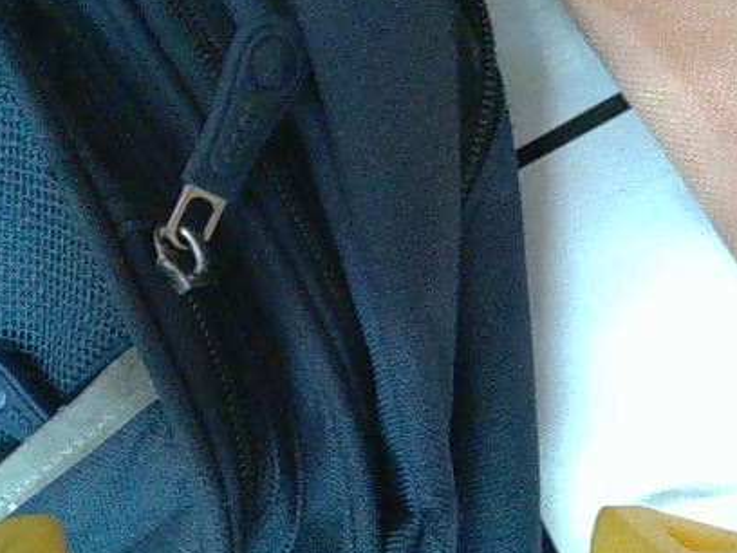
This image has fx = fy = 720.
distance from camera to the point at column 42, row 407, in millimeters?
About 127 mm.

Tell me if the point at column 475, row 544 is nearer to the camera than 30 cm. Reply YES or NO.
YES.

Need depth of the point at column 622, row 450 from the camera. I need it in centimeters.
The point at column 622, row 450 sits about 15.3 cm away.

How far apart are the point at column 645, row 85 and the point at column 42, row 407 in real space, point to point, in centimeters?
roughly 12.2 cm

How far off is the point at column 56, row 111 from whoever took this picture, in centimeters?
That's 12.1 cm.

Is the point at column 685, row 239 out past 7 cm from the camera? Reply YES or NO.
YES.

